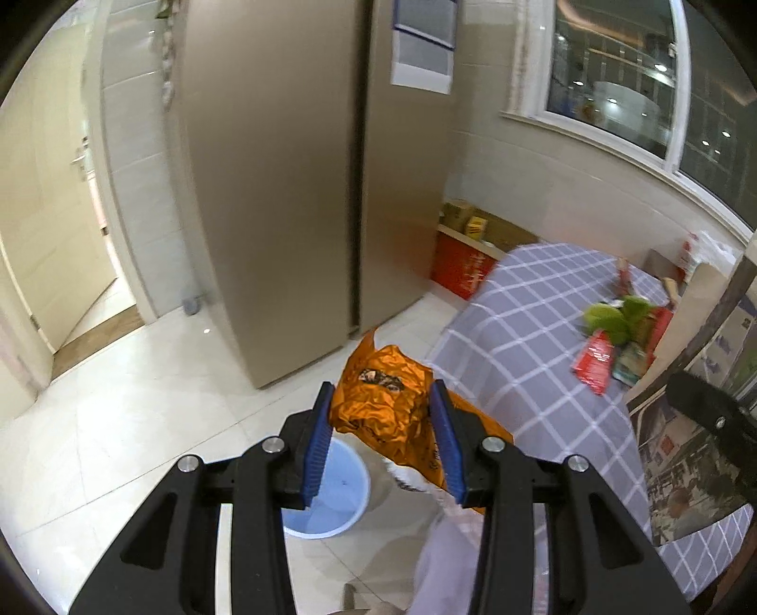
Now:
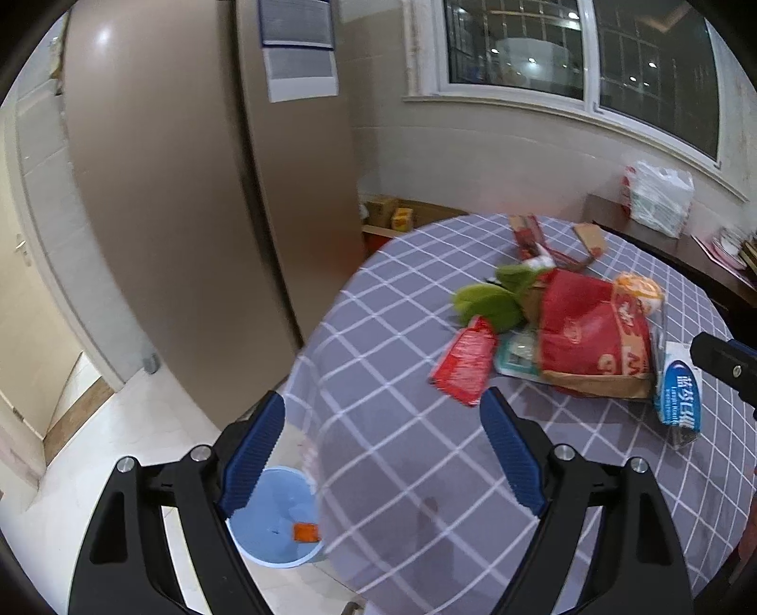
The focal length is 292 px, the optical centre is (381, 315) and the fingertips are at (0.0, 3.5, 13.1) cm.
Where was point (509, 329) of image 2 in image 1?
[619, 345]
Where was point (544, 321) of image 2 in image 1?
[651, 345]
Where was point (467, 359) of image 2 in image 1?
[598, 360]
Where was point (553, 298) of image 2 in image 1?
[661, 329]
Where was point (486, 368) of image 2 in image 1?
[609, 370]
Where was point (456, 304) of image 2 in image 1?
[586, 316]
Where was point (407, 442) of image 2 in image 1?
[564, 414]
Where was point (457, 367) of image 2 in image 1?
[592, 363]
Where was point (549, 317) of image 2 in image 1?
[655, 343]
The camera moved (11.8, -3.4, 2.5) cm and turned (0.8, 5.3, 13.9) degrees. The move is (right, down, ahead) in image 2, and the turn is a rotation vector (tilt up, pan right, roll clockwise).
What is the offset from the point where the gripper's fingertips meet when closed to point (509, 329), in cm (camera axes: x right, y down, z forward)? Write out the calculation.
In image 1: (619, 345)
Lens distortion: too large to triangulate
Depth by eye ≈ 22.1 cm
Right of the camera ≈ 10.5 cm
Down from the camera ≈ 1.2 cm
Offset = (right, down, depth) - fingertips = (10.5, 1.2, 22.1) - (0.0, 3.5, 13.1) = (10.5, -2.3, 9.0) cm
Would closing now pinch that exact spot? no
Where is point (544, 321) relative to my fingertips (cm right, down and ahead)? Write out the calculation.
In image 1: (651, 345)
Lens distortion: too large to triangulate
Depth by eye ≈ 16.9 cm
Right of the camera ≈ 10.7 cm
Down from the camera ≈ 0.4 cm
Offset = (right, down, depth) - fingertips = (10.7, 0.4, 16.9) - (0.0, 3.5, 13.1) = (10.7, -3.1, 3.8) cm
Would closing now pinch that exact spot? no
